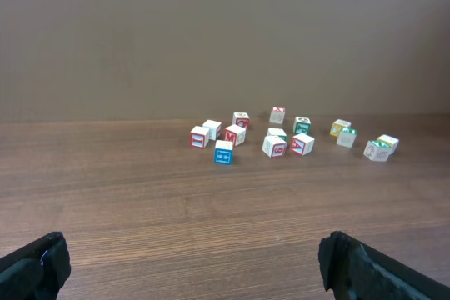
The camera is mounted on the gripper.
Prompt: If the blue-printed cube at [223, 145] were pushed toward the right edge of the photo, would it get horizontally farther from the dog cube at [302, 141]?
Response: no

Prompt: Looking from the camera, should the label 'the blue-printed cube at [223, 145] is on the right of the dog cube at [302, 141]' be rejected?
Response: yes

